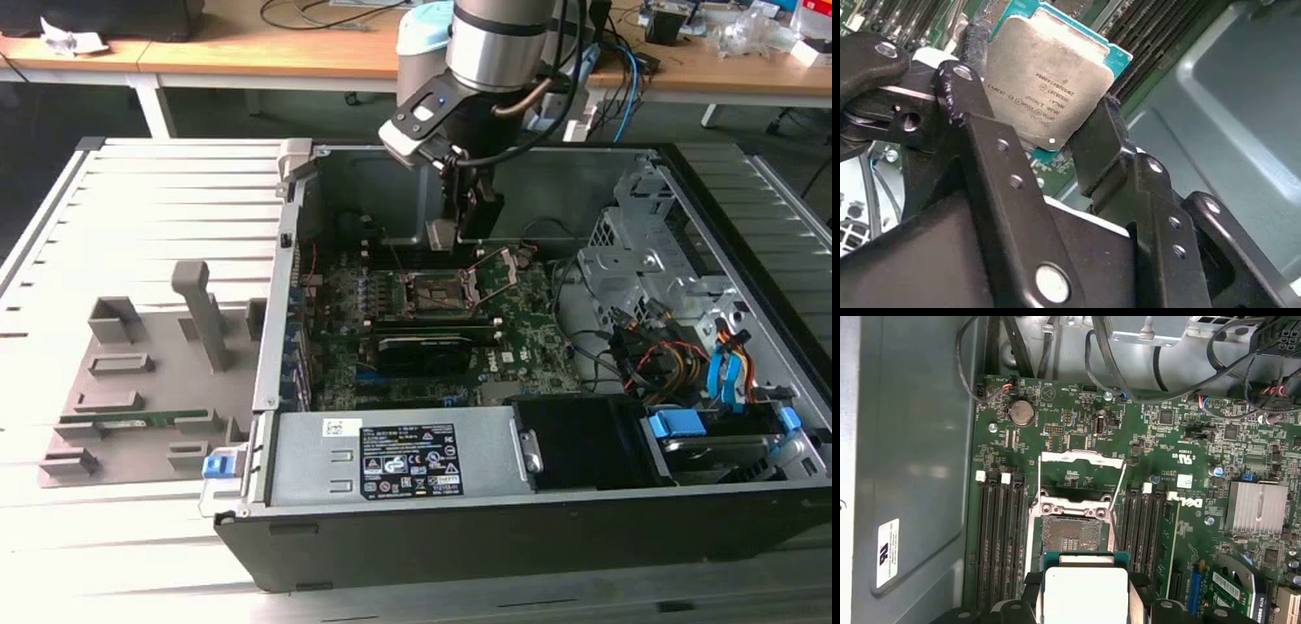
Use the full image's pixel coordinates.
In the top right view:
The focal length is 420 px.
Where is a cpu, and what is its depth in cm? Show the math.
Pixel: (1047, 73)
Opposite edges: (988, 41), (1091, 110)
Size in the image = √((1091 − 988)² + (110 − 41)²) = 124 px
True size ≈ 4.3 cm
Depth = focal length × true size / size in the image = 420 × 4.3 / 124 = 14.6 cm
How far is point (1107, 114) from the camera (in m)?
0.137
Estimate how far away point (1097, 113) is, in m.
0.142
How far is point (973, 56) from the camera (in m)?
0.128
